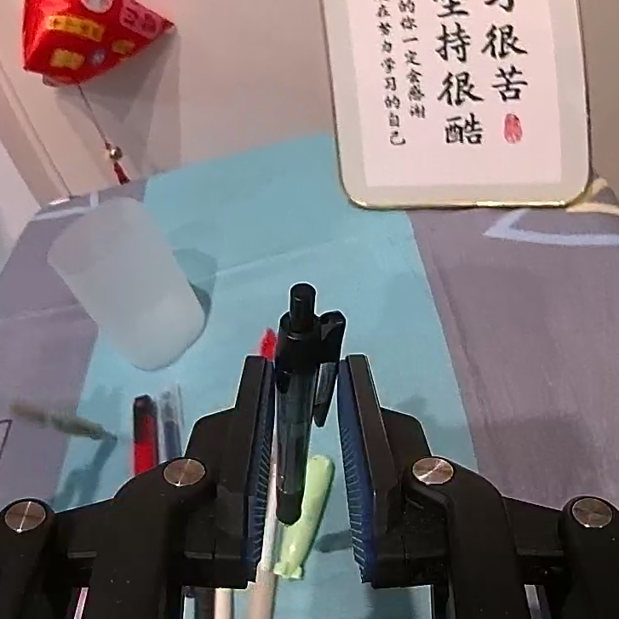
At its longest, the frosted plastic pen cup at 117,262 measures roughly 11.6 centimetres.
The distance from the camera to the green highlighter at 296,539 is 22.0 centimetres.
